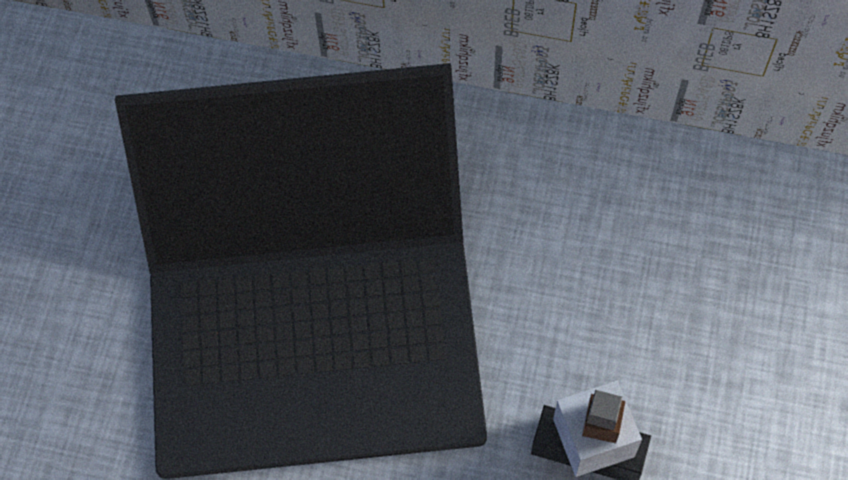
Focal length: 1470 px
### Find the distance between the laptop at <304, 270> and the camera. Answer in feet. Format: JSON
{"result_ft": 5.0}

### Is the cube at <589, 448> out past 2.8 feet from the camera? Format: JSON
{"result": true}

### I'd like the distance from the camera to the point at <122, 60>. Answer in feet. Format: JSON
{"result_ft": 5.4}

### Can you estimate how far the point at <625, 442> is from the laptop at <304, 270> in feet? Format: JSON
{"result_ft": 1.3}

